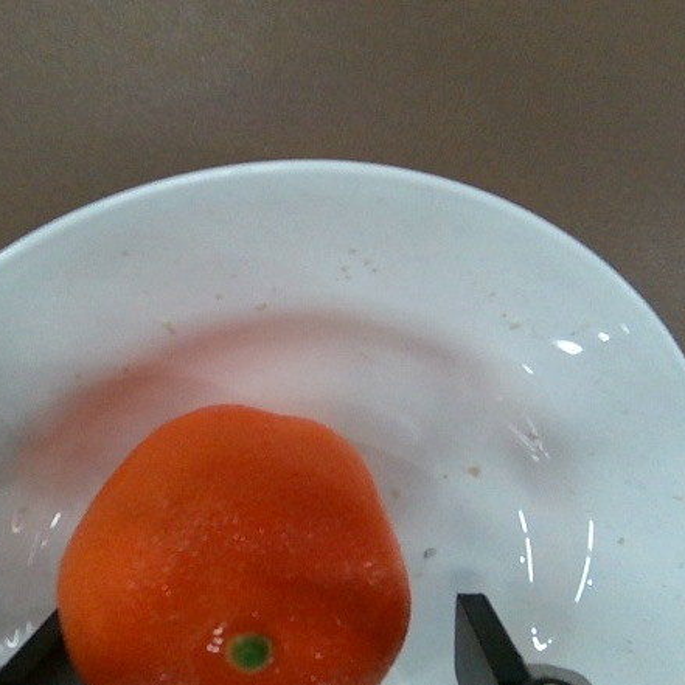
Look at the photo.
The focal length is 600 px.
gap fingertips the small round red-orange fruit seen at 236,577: 6.1cm.
